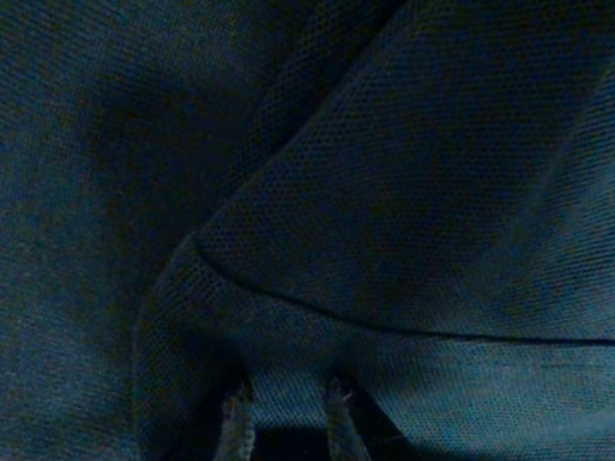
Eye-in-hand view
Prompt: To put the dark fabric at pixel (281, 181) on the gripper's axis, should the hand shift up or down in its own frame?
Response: Up

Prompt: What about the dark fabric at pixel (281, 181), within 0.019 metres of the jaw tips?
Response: Nope

